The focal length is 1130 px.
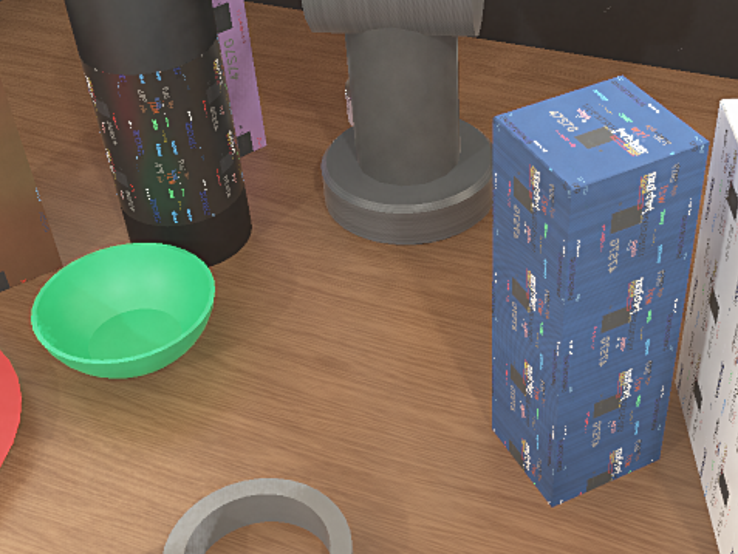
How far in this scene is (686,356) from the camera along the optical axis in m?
0.645

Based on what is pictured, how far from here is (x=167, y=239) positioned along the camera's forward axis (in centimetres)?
77.6

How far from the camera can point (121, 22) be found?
0.672m

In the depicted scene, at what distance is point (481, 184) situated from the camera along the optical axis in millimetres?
793

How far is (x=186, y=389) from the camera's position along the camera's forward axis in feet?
2.311

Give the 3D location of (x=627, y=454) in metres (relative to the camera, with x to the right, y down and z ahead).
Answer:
(0.142, 0.097, 0.614)

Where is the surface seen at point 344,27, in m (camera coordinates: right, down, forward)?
(-0.015, -0.157, 0.723)

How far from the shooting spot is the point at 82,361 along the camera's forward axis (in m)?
0.673

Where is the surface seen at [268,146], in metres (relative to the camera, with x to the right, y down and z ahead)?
(-0.080, -0.104, 0.908)

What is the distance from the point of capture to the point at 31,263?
0.791 m

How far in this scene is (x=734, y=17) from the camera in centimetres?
90.4

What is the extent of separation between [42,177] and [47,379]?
23.3 cm

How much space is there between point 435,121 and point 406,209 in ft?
0.205

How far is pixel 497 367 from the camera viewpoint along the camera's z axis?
2.031ft
